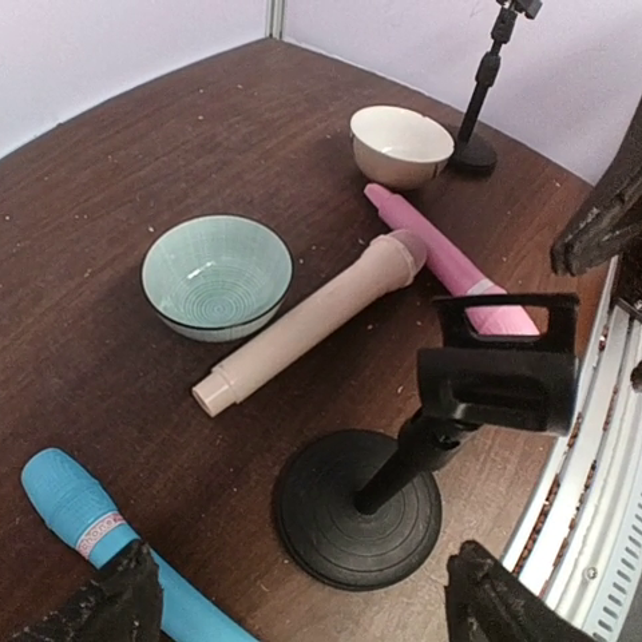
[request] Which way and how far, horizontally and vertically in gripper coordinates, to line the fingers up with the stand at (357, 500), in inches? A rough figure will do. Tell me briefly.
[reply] Go 1 inch to the right and 5 inches down.
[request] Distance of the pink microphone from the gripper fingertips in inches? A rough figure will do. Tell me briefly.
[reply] About 13 inches from the pink microphone.
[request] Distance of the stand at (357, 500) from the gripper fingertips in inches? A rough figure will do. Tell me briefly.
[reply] About 8 inches from the stand at (357, 500).
